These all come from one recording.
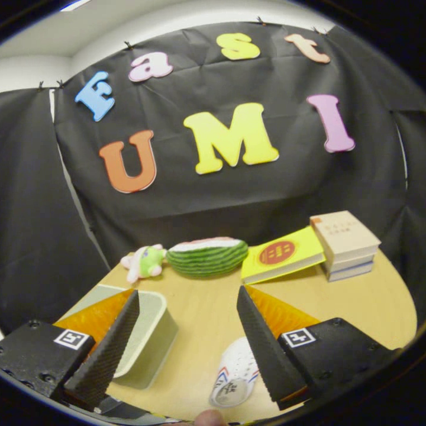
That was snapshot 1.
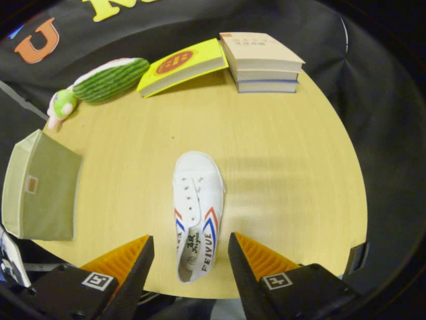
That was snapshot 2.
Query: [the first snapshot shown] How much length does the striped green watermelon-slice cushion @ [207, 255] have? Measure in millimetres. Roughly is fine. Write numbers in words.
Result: two hundred eighty-three millimetres
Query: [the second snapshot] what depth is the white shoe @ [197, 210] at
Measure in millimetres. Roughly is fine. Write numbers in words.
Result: two hundred forty-seven millimetres
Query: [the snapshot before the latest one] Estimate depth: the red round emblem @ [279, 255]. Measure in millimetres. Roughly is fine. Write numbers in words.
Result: five hundred forty-nine millimetres
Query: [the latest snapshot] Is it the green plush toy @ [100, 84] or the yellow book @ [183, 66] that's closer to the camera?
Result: the yellow book
